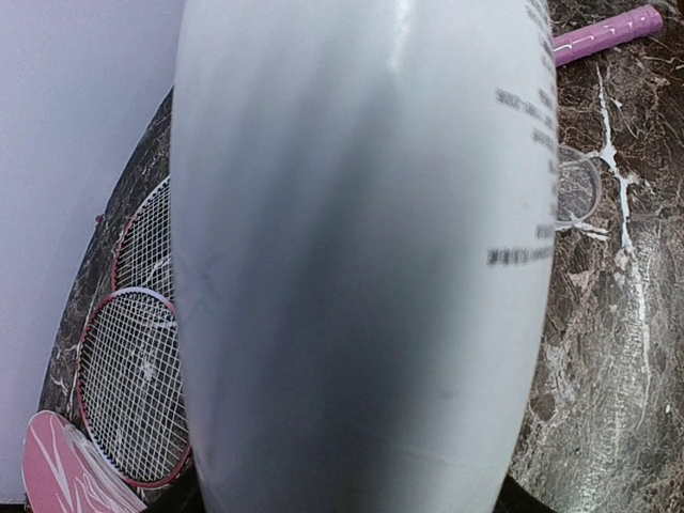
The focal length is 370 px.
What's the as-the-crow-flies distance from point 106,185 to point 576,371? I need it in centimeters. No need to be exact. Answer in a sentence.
Measured point to point, point 106,185 and point 576,371 are 62 cm apart.

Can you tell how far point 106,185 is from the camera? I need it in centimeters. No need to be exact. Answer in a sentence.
The z-distance from the camera to point 106,185 is 49 cm.

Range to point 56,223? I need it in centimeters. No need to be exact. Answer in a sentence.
The camera sees point 56,223 at a depth of 43 cm.

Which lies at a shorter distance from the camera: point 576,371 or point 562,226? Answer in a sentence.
Out of point 576,371 and point 562,226, closest to the camera is point 576,371.

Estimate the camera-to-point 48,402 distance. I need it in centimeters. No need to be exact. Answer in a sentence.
In camera coordinates, point 48,402 has a depth of 40 cm.

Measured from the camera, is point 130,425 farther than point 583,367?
Yes

